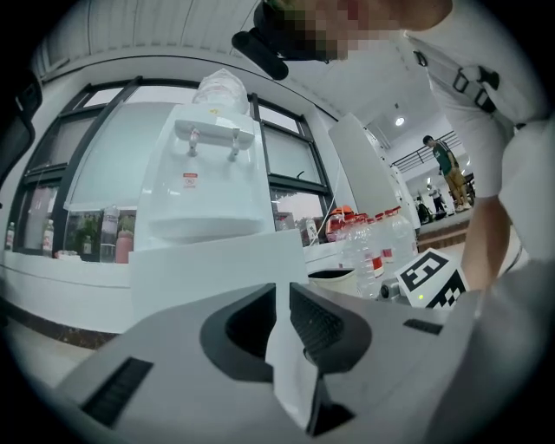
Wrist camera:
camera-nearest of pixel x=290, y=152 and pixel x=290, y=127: pixel x=290, y=152
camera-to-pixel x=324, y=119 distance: 1.73m
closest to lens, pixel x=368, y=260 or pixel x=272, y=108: pixel x=368, y=260
